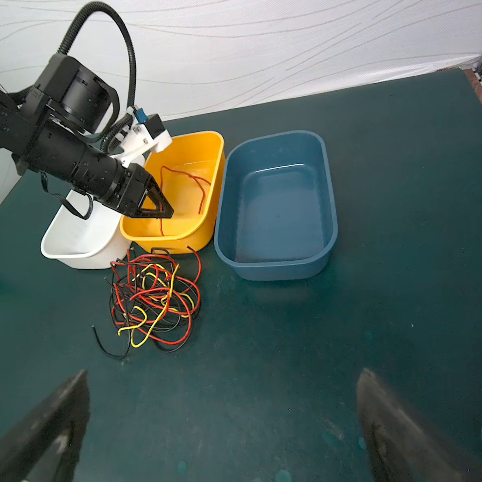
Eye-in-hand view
Is the target, the blue tray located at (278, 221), left or right of where the fingers are?
[A] left
[B] right
-> B
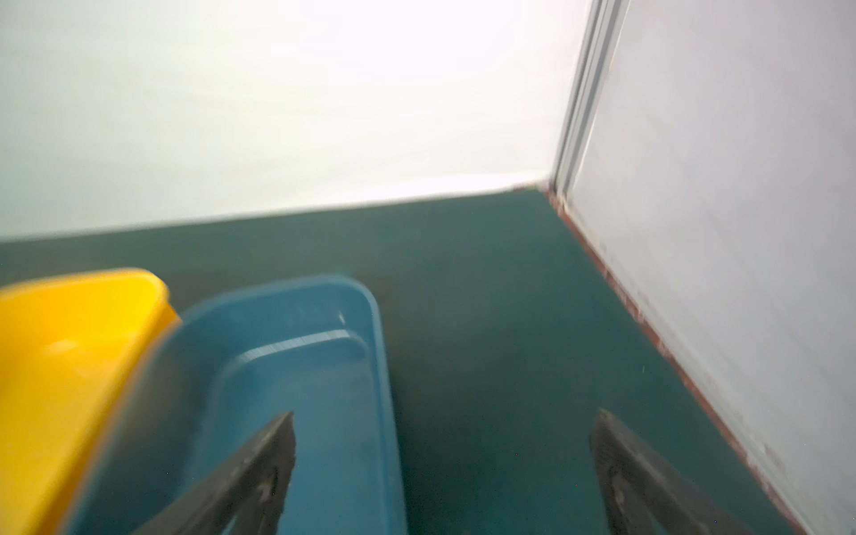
Is the target, the blue tray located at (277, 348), left or right of where the fingers are?
[A] right
[B] left
-> B
